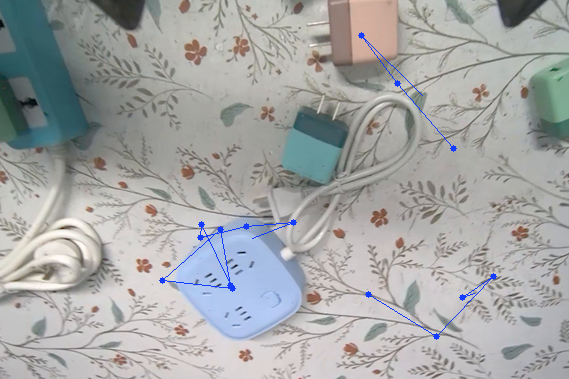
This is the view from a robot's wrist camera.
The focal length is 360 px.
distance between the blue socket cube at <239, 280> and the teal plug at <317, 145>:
135 millimeters
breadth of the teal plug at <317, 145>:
43 millimeters
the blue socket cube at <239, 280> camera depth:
321 millimeters
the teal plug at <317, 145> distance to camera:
272 millimeters
